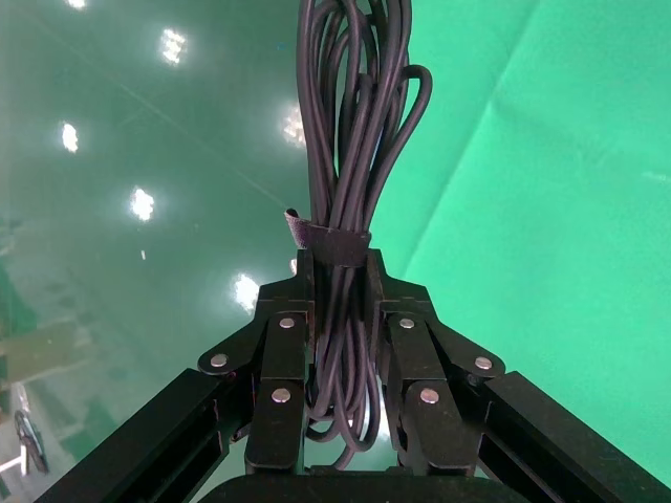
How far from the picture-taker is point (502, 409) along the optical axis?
0.319ft

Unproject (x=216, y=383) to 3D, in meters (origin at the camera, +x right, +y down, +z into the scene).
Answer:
(-0.026, 0.029, 0.096)

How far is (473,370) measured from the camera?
0.10 m

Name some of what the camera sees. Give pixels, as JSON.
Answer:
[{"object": "floppy data cable", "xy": [354, 135]}]

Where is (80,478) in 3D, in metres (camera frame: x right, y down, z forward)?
(-0.043, 0.038, 0.074)

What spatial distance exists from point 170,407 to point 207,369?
0.01 m

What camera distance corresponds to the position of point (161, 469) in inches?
3.32

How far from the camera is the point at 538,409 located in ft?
0.31

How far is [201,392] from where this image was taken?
0.307ft

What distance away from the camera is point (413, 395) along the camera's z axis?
0.09m

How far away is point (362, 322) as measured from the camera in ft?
0.51

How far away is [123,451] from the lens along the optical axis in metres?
0.08

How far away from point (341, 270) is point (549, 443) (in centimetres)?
7.7
